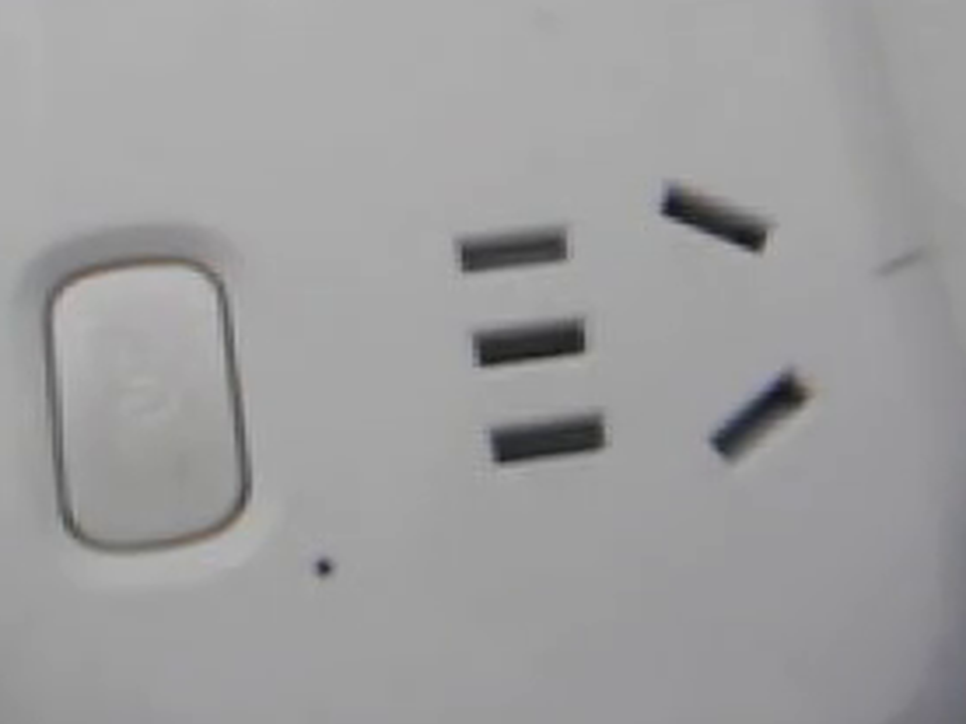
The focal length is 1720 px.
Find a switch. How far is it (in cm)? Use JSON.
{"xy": [138, 334], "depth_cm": 9.9}
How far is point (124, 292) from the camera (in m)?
0.099
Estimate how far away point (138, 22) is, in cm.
10.4
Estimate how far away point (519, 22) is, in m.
0.107
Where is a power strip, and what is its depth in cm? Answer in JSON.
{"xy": [439, 477], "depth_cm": 9.8}
